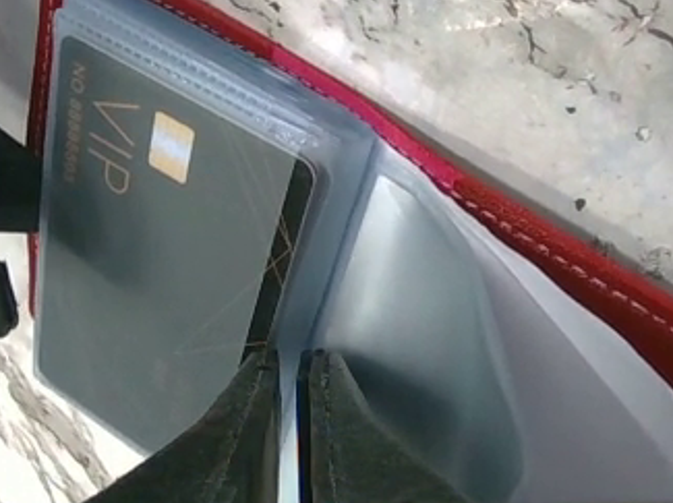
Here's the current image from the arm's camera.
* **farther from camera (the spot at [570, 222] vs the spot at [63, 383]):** The spot at [63, 383]
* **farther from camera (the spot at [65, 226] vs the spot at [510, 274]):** The spot at [65, 226]
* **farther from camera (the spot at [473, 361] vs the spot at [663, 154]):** The spot at [473, 361]
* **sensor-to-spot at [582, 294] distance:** 12.0 cm
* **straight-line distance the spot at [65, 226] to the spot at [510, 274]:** 9.4 cm
